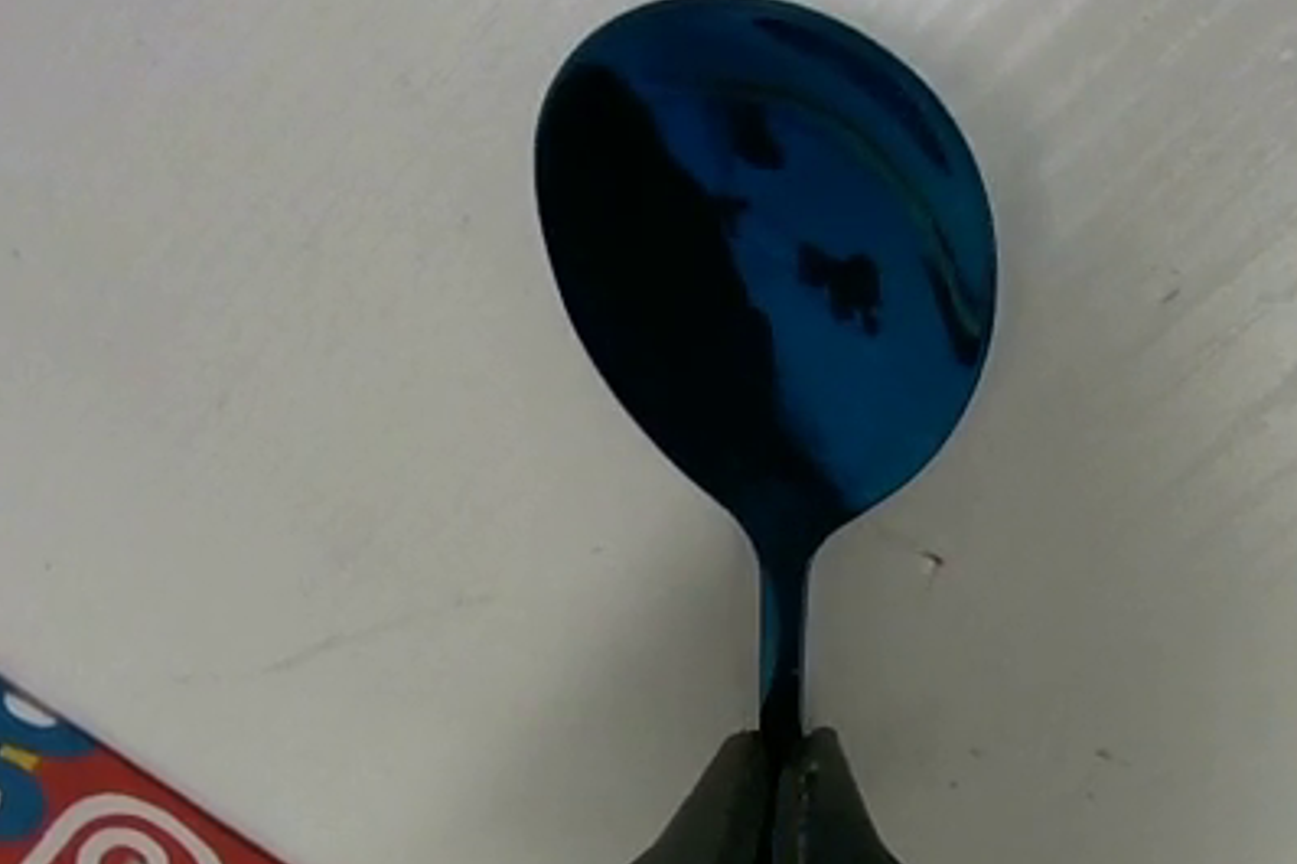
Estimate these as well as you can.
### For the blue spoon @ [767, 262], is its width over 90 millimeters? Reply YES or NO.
NO.

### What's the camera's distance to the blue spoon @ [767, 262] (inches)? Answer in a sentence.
Relative to the camera, the blue spoon @ [767, 262] sits at a depth of 4.8 inches.

